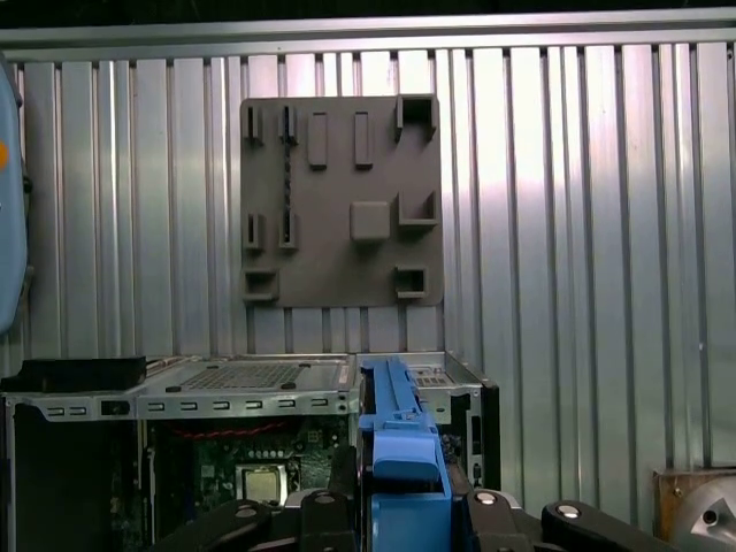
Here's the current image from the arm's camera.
Along the viewing direction, how far away is pixel (380,420)? No need to be exact.
6 inches
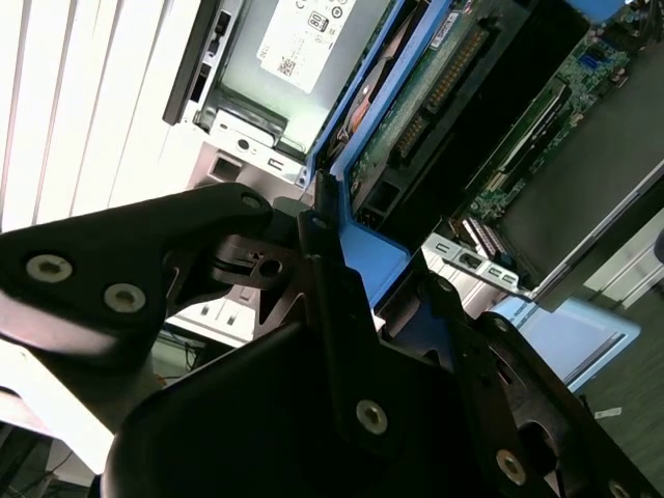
Along the viewing direction, how far away is pixel (343,270)? No need to be exact.
4 inches
